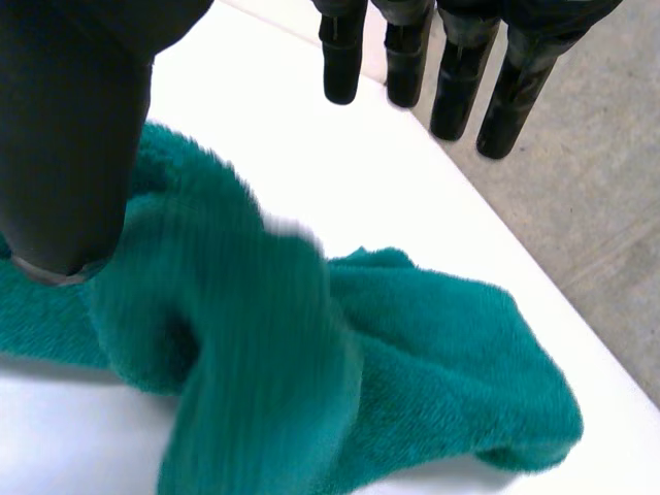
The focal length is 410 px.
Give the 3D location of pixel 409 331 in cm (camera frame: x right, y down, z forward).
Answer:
(4.7, 4.9, 23.0)

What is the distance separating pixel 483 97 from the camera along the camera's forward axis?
72.6cm

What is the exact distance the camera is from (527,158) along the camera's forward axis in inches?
25.86

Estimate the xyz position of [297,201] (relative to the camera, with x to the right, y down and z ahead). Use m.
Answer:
(-0.026, -0.038, 0.365)

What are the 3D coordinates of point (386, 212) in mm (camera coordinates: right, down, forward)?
(65, -34, 444)

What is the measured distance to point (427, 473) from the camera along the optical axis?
0.786ft

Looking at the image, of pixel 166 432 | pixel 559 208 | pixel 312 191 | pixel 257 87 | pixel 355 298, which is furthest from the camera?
pixel 559 208

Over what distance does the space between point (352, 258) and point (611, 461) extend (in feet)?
0.996

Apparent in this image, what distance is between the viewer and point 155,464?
0.170m

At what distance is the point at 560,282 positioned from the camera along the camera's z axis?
603mm

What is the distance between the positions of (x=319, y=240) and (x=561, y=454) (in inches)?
8.52

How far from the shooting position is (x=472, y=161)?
73.5cm

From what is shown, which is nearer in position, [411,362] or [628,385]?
[411,362]

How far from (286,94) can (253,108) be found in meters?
0.096

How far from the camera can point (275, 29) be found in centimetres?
69.8

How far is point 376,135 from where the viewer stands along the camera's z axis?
2.010ft

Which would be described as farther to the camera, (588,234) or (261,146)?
(588,234)

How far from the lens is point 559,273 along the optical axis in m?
0.605

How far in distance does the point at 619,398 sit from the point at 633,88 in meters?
0.410

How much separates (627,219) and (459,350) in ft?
1.555

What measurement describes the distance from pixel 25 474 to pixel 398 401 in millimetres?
150

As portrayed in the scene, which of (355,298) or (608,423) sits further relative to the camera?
(608,423)

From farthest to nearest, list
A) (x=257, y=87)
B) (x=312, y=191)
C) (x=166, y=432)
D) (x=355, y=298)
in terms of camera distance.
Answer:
(x=257, y=87), (x=312, y=191), (x=355, y=298), (x=166, y=432)
